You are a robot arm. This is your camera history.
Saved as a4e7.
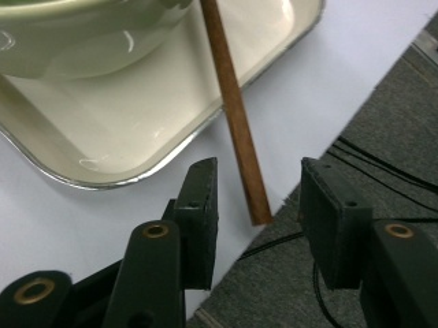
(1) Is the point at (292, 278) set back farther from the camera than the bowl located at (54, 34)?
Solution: Yes.
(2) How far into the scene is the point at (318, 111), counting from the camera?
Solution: 0.142 metres.
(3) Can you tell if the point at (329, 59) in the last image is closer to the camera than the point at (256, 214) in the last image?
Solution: No.
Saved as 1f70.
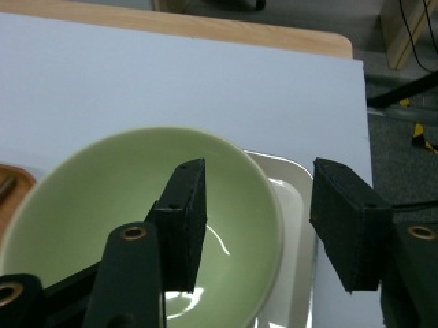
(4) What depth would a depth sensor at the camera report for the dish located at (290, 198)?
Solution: 0.214 metres.
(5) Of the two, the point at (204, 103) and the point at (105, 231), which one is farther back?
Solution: The point at (204, 103).
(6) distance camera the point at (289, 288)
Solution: 0.174 metres.
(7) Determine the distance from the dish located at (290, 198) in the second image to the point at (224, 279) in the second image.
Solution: 0.079 metres.
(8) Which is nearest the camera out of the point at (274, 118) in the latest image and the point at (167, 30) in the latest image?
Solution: The point at (274, 118) in the latest image.
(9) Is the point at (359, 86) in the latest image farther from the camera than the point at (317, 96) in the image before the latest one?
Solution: Yes.
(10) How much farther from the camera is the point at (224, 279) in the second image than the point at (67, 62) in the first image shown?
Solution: 0.083 metres.
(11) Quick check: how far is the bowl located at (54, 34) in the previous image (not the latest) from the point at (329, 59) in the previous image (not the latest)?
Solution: 0.127 metres.
